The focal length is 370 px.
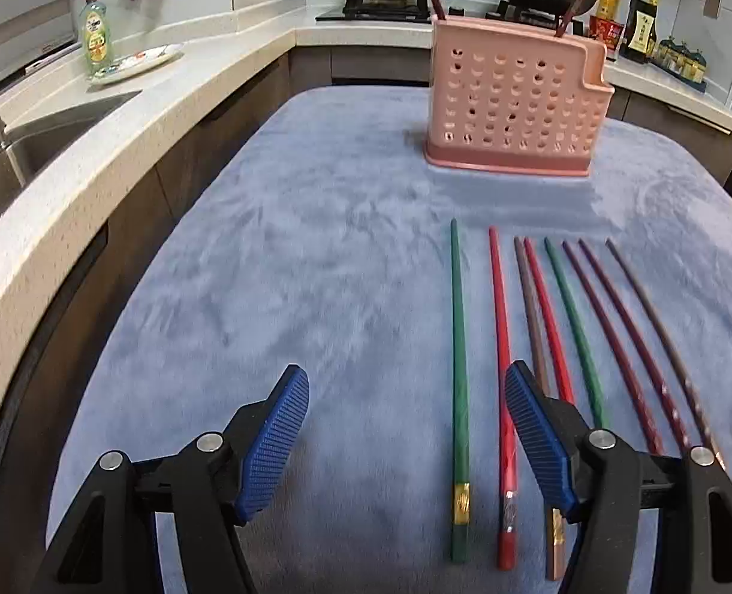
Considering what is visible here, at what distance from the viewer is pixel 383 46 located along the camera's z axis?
64.2 cm

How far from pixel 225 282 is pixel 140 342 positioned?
0.076 meters

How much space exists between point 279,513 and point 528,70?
1.199 feet

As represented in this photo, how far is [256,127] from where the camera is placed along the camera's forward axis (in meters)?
0.580

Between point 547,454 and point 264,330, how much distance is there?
18.2cm

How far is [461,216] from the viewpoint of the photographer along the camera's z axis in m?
0.289

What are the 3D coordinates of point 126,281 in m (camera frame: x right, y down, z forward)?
(-0.243, -0.011, 0.316)

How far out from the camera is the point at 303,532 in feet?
0.484

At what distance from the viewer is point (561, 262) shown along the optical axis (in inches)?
9.96

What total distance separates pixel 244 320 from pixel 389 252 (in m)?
0.113

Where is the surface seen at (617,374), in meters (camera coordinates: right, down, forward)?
(0.156, 0.052, 0.189)

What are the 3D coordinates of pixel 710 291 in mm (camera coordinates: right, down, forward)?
(303, 2, 221)

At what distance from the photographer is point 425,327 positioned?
22.2 cm

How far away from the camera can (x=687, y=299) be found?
219 millimetres

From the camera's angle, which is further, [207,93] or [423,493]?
[207,93]

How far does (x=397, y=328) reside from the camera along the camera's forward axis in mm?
222

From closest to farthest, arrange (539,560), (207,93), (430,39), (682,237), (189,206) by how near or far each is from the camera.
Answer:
(539,560), (682,237), (207,93), (189,206), (430,39)

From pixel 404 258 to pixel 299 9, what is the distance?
3.620ft

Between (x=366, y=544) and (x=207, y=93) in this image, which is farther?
(x=207, y=93)

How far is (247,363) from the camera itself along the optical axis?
0.208 m

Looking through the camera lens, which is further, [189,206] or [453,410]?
[189,206]

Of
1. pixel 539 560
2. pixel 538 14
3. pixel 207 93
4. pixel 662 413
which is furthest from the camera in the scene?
pixel 538 14

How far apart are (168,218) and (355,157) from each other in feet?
0.753
